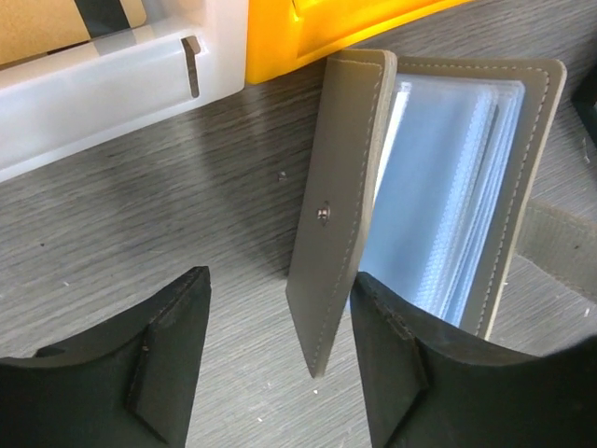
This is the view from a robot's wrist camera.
Q: How far does the point at x=487, y=279 sit from the point at x=520, y=97?
A: 5.9 cm
B: 3.3 cm
A: A
Q: From where the camera is, is the point at x=276, y=285 the more distant one compared to the point at x=486, y=74?
A: No
B: Yes
A: B
Q: Check which of the point at x=287, y=385 and the point at x=487, y=279 is farther from the camera.
A: the point at x=287, y=385
B: the point at x=487, y=279
A: A
Q: Distance between the point at x=287, y=385 and the point at x=317, y=332 please
A: 2.5 cm
B: 9.0 cm
C: 4.7 cm
A: B
